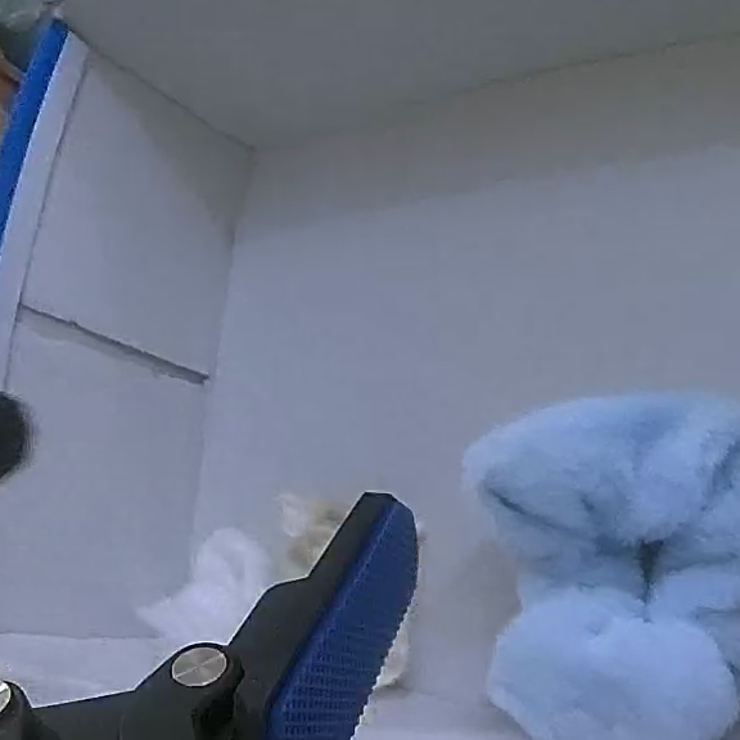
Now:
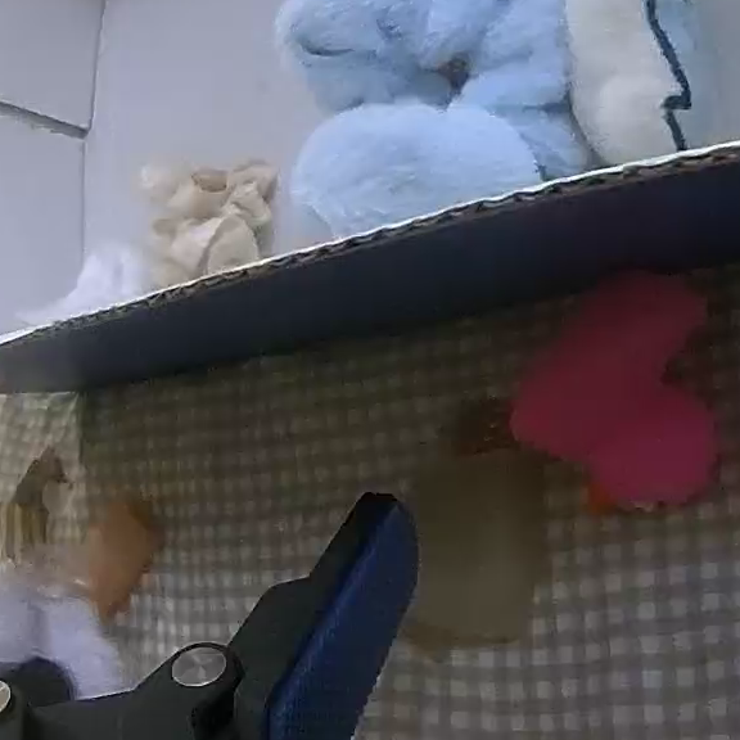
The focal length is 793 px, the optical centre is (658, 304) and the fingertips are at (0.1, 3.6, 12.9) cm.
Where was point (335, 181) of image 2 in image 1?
[543, 705]
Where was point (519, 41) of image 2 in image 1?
[725, 546]
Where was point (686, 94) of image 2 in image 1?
out of view
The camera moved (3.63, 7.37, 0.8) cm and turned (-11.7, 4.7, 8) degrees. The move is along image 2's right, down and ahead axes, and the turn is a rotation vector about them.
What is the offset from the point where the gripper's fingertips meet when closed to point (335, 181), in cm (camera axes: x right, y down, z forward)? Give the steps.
Same point in image 1: (543, 705)
Lens distortion: too large to triangulate
Depth ≈ 14.3 cm
Right of the camera ≈ -6.2 cm
Down from the camera ≈ -2.4 cm
From the fingertips = (right, down, depth) − fingertips = (-6.2, -2.4, 14.3) − (0.1, 3.6, 12.9) = (-6.3, -6.0, 1.4) cm
Would the fingertips close on that exact spot? no
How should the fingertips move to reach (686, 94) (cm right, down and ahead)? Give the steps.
Same point in image 1: out of view, so can't triangulate
Depth ≈ 16.2 cm
Right of the camera = (x − centre x) × depth ÷ focal length = (686 − 658) × 16.2 ÷ 793 = 0.6 cm
Down from the camera = (y − centre y) × depth ÷ focal length = (94 − 304) × 16.2 ÷ 793 = -4.3 cm
From the fingertips = (right, down, depth) − fingertips = (0.6, -4.3, 16.2) − (0.1, 3.6, 12.9) = (0.5, -7.9, 3.3) cm
Would the fingertips close on that exact spot? no
